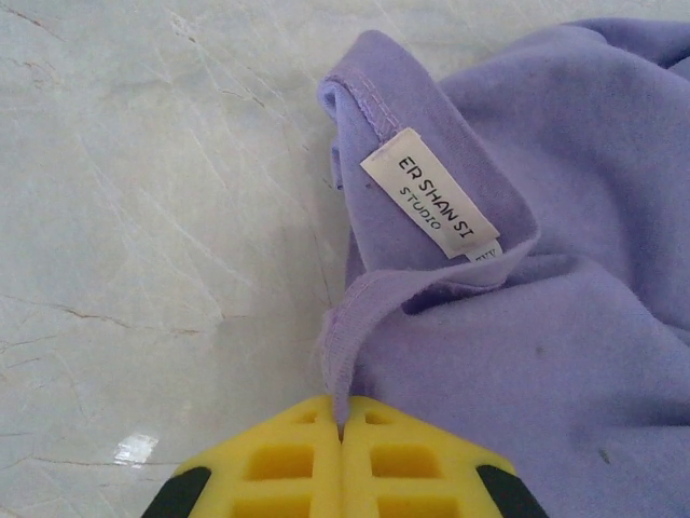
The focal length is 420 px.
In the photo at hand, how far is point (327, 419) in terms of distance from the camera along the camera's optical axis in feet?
0.26

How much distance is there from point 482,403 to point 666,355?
0.06 metres

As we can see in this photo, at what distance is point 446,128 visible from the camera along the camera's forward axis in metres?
0.12

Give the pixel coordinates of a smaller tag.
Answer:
(482, 256)

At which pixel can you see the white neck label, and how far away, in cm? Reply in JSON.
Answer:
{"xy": [430, 193], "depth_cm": 12.5}

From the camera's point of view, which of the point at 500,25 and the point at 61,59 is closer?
the point at 61,59

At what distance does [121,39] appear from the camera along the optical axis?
0.15 m

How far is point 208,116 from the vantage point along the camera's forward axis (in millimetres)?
153

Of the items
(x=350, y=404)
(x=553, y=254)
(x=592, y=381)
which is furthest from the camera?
(x=553, y=254)

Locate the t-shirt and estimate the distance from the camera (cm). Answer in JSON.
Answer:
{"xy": [571, 345], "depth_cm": 11.9}

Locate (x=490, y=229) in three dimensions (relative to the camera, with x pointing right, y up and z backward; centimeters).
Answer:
(4.6, 0.9, -12.8)

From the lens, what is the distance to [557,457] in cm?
12.4

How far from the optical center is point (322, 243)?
0.16 meters

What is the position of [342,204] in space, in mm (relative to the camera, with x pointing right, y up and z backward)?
(1, 21, -160)

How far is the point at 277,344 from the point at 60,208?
90mm

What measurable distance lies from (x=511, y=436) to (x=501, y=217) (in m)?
0.06

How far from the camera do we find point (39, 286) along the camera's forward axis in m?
0.15

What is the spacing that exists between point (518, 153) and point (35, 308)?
6.93 inches

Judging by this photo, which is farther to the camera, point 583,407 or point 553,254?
point 553,254

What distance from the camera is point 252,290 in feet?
0.51
